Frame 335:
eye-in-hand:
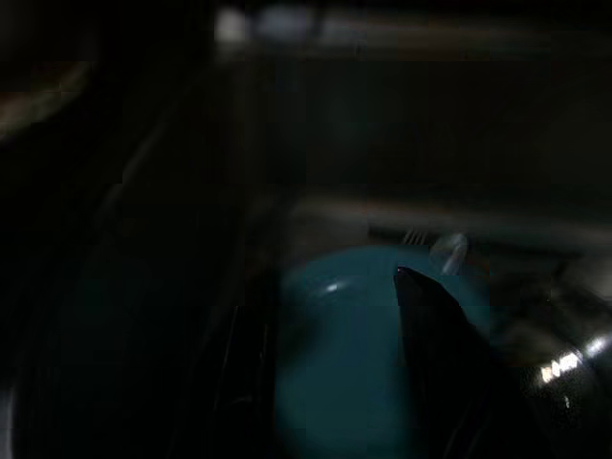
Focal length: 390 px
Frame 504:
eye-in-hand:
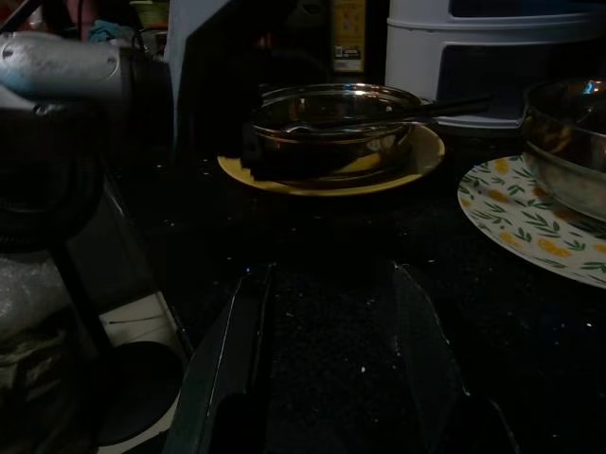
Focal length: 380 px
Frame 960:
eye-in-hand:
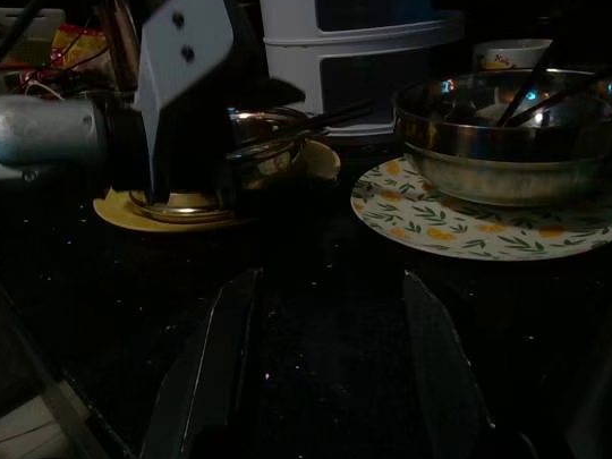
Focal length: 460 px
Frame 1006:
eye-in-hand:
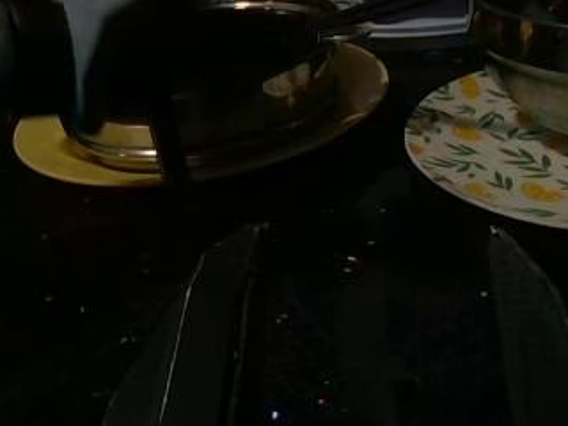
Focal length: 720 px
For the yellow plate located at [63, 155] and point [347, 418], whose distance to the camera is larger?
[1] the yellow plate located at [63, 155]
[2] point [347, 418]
[1] the yellow plate located at [63, 155]
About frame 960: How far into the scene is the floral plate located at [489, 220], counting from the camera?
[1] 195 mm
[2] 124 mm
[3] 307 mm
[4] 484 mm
[3] 307 mm
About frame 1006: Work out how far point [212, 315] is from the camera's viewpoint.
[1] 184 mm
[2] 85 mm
[2] 85 mm
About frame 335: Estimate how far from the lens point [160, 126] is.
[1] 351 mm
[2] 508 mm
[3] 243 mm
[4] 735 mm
[3] 243 mm
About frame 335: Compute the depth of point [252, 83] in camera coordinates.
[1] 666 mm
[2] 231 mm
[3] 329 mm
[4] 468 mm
[3] 329 mm
